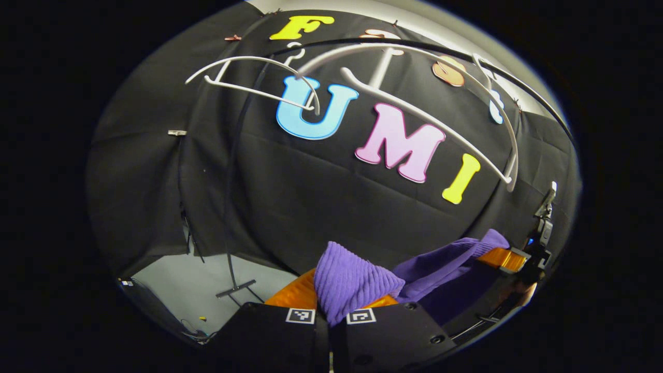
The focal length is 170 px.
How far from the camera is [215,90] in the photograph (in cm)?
55.0

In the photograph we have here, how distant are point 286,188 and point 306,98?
17.50 inches

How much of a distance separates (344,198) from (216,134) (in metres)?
0.731

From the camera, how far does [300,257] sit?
0.850 m

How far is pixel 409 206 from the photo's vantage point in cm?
67.4

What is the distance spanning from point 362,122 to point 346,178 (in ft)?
0.894

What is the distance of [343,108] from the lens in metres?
0.574

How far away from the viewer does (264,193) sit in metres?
0.740

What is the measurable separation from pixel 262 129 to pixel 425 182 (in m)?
0.751

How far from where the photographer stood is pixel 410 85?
1.706ft

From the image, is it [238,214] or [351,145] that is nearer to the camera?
[351,145]

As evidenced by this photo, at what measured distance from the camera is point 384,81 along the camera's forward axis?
526 mm

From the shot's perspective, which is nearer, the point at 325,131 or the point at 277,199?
the point at 325,131

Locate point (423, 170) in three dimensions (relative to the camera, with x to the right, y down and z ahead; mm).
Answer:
(393, -93, 626)

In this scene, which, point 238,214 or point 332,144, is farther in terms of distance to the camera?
point 238,214

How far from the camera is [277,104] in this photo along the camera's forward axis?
595 millimetres

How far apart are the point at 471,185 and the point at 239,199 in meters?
1.171

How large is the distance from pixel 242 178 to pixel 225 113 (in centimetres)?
39.1

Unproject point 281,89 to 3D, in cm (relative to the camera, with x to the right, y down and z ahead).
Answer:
(-21.3, -48.2, 56.5)

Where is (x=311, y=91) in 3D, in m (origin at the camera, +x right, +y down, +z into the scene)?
(-0.081, -0.438, 0.548)

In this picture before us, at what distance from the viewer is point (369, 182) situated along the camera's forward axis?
67.4 centimetres
